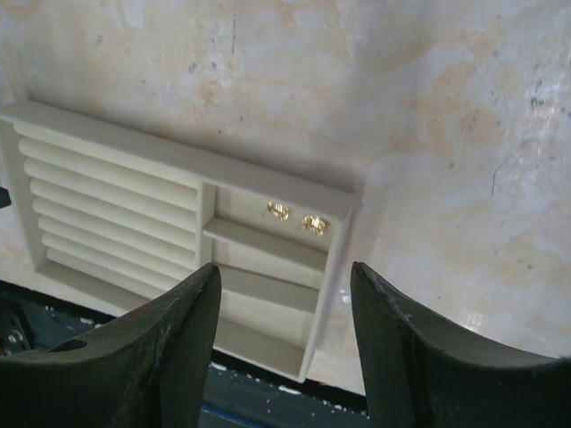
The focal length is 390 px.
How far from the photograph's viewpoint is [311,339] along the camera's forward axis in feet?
0.81

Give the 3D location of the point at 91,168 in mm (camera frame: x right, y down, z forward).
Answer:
(-129, -30, 258)

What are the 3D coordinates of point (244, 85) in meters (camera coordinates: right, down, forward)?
(-0.021, -0.067, 0.203)

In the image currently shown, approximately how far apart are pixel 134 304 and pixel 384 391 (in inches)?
9.50

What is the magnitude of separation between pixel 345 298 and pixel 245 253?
7.1cm

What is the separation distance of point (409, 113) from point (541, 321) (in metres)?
0.14

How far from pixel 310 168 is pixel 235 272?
9.6 centimetres

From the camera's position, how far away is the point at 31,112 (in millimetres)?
252

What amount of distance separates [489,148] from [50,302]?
0.40 meters

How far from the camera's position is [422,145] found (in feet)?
0.61

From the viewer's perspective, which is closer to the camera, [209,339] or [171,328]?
[171,328]

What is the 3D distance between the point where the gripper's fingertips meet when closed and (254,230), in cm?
9.8

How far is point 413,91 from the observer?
176 mm

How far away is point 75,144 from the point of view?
250 mm

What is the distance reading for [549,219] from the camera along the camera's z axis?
180 mm

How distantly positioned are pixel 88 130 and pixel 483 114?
8.78 inches

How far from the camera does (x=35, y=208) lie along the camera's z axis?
29.3cm

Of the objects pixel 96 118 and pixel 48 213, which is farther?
pixel 48 213

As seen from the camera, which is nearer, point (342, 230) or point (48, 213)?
point (342, 230)

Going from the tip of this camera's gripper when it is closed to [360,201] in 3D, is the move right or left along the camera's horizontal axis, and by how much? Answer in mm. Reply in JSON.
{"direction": "right", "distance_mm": 41}

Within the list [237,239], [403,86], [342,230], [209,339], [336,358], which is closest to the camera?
[209,339]

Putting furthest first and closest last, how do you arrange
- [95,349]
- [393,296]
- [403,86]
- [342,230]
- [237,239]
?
1. [237,239]
2. [342,230]
3. [403,86]
4. [393,296]
5. [95,349]

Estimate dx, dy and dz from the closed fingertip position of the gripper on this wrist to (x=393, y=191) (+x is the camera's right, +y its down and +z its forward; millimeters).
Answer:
(57, -33, 53)

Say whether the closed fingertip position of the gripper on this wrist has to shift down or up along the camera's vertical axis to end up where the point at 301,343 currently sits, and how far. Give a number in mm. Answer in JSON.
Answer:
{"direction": "down", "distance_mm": 72}

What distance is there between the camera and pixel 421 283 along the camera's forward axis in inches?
8.73

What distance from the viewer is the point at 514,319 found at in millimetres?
211

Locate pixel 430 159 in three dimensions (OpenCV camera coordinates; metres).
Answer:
(0.071, -0.027, 0.187)
